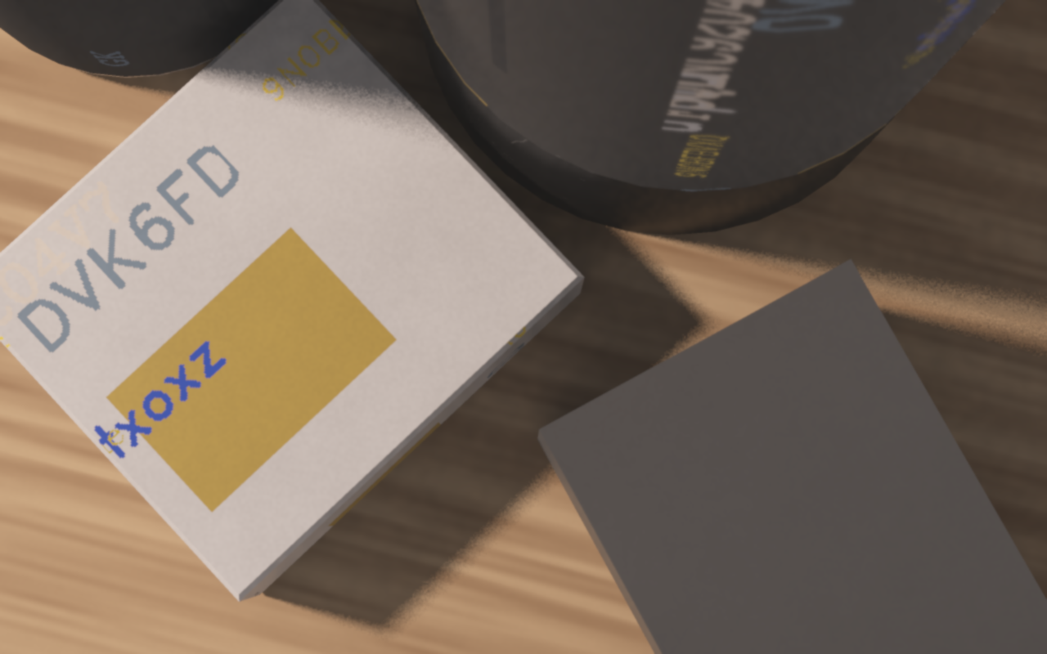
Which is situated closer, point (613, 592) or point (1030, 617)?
point (1030, 617)

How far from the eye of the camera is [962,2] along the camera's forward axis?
0.546ft

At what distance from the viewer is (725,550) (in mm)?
240

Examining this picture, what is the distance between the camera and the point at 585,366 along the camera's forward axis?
0.28 metres

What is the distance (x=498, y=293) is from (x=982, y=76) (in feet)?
0.31

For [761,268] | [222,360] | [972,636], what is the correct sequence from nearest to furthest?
1. [972,636]
2. [222,360]
3. [761,268]

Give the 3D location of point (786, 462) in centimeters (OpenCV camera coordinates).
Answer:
(3.8, 2.0, 24.1)

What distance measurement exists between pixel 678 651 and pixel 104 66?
134 millimetres

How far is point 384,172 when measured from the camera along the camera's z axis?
10.32 inches

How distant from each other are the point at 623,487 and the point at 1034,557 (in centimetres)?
8.1

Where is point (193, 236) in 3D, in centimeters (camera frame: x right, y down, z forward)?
(-5.2, -1.4, 26.1)

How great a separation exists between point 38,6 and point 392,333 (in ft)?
0.24

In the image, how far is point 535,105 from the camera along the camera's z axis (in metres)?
0.22

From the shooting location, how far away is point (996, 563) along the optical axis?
240 mm

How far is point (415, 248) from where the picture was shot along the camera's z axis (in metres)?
0.26

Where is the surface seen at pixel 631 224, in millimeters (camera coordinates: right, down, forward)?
(18, -17, 276)

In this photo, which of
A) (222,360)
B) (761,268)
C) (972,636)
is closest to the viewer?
(972,636)

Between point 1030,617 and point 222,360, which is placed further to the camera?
point 222,360

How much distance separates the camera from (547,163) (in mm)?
252

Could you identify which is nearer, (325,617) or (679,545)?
(679,545)

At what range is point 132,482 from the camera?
25.8 centimetres

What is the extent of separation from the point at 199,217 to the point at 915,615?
4.92 inches

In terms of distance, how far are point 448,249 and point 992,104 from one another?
99 millimetres
